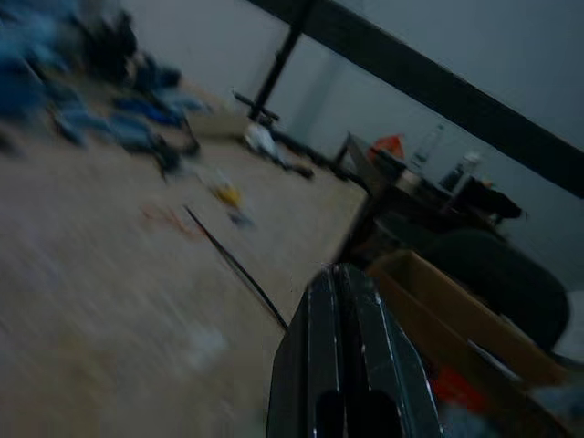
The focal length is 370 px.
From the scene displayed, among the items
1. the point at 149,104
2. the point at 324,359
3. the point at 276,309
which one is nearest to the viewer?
the point at 324,359

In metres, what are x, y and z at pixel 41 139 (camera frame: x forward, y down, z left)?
(0.324, -0.076, 0.226)

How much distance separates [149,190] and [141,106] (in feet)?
0.790

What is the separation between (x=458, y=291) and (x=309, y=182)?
0.692 metres

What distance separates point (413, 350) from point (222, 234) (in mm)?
273

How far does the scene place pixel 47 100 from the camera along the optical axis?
0.389 metres

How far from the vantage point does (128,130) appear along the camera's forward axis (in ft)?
1.400

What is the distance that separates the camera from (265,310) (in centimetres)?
26.4

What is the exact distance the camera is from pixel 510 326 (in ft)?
3.403

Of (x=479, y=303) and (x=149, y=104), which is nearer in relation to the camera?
(x=149, y=104)

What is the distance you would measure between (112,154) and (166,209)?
3.79 inches

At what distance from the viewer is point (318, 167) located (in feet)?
2.565

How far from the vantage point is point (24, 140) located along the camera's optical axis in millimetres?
308

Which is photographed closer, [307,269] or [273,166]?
[307,269]

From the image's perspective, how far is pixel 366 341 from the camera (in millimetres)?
73

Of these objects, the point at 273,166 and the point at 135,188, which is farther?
the point at 273,166

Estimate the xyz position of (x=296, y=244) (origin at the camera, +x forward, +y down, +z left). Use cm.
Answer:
(38.6, 2.1, 0.1)

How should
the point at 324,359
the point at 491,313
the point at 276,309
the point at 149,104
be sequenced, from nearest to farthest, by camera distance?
the point at 324,359 → the point at 276,309 → the point at 149,104 → the point at 491,313

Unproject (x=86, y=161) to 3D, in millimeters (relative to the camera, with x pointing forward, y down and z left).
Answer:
(326, -56, 188)

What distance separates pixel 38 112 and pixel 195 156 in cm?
16.9

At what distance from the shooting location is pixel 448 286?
109.9 cm

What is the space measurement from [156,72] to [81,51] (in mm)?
110

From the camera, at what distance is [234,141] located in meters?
0.623
